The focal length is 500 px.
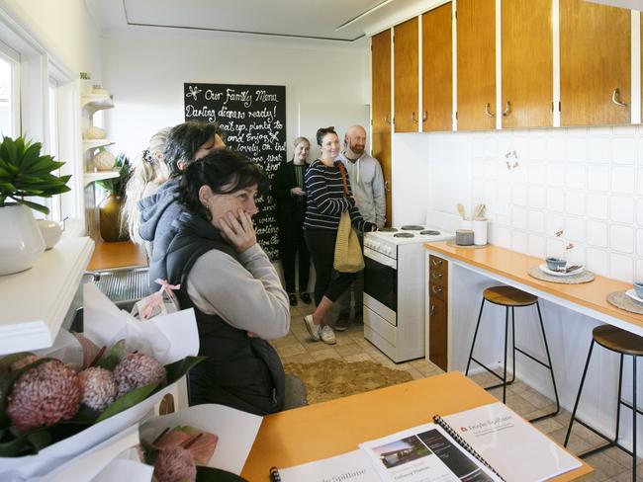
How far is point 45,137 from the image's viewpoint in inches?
82.7

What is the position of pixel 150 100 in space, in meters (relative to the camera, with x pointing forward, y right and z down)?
(4.52, -1.54, -1.27)

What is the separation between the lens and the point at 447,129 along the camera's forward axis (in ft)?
10.9

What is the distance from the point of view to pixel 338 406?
1.40m

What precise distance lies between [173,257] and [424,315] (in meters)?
2.54

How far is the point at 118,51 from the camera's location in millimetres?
4375

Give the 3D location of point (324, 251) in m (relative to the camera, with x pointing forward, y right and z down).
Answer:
(3.99, 0.03, 0.08)

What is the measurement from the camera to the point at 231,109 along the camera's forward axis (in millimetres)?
4770

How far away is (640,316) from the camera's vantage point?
2037 millimetres

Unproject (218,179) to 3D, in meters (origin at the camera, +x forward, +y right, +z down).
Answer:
(1.52, -0.31, -0.19)

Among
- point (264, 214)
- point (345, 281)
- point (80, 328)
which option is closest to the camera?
point (80, 328)

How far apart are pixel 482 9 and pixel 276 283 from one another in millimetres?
2276

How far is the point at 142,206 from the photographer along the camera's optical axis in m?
2.04

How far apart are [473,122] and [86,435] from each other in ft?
9.48

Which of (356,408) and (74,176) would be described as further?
(74,176)

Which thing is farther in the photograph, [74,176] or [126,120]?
[126,120]

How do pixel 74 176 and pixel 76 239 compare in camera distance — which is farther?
pixel 74 176

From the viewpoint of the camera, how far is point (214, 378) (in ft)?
4.90

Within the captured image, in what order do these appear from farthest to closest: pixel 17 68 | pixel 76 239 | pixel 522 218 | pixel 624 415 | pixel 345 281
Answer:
pixel 345 281 → pixel 522 218 → pixel 624 415 → pixel 17 68 → pixel 76 239

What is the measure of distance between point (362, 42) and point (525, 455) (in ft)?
14.8

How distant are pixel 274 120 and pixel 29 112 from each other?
3.03 metres

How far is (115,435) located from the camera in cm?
68

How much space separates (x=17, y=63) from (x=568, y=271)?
2.73 metres
